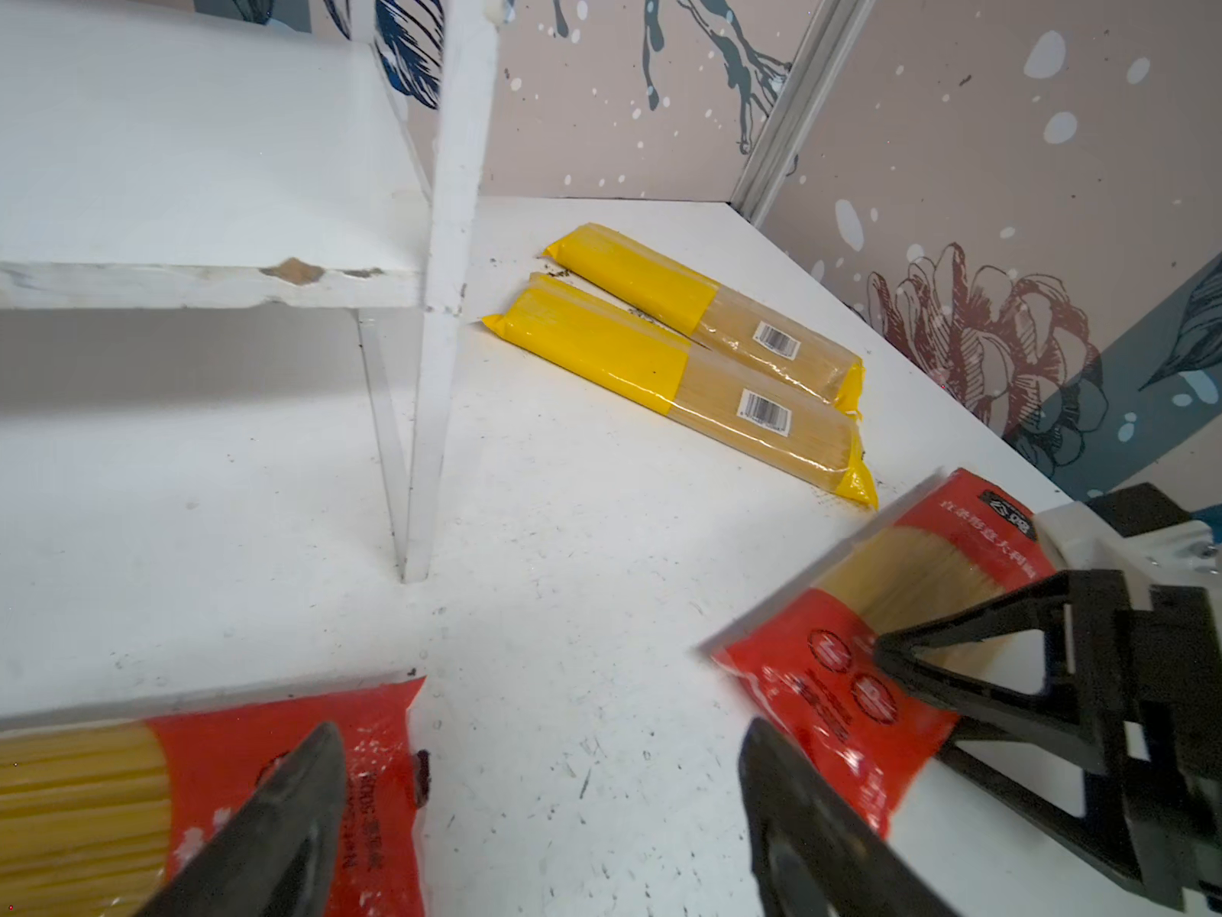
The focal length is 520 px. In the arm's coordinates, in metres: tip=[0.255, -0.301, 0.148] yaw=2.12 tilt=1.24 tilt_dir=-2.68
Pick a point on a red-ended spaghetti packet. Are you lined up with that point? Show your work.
Red-ended spaghetti packet: at (961, 552)
Spot straight below the gripper: (447, 867)
Error right in the picture ≈ 0.293 m
Error up in the picture ≈ 0.143 m
Picture right, in the arm's axes = (cos(yaw), sin(yaw)) = (cos(2.12), sin(2.12)) = (-0.522, 0.853)
Picture up, in the arm's axes = (-sin(yaw), cos(yaw)) = (-0.853, -0.522)
Move = error right * picture right + error up * picture up = 0.293 * (-0.522, 0.853) + 0.143 * (-0.853, -0.522) = (-0.275, 0.175) m
Target = tip + move = (0.255, -0.301) + (-0.275, 0.175) = (-0.020, -0.126) m
Distance to move = sqrt((-0.275)^2 + 0.175^2) = 0.326 m
Lined up (within 0.02 m)? 0.326 >= 0.02, so no
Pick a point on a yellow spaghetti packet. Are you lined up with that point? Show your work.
Yellow spaghetti packet: at (722, 319)
Spot straight below the gripper: (447, 867)
Error right in the picture ≈ 0.196 m
Error up in the picture ≈ 0.357 m
Picture right, in the arm's axes = (cos(yaw), sin(yaw)) = (cos(2.12), sin(2.12)) = (-0.522, 0.853)
Picture up, in the arm's axes = (-sin(yaw), cos(yaw)) = (-0.853, -0.522)
Move = error right * picture right + error up * picture up = 0.196 * (-0.522, 0.853) + 0.357 * (-0.853, -0.522) = (-0.407, -0.019) m
Target = tip + move = (0.255, -0.301) + (-0.407, -0.019) = (-0.152, -0.320) m
Distance to move = sqrt((-0.407)^2 + (-0.019)^2) = 0.407 m
Lined up (within 0.02 m)? 0.407 >= 0.02, so no
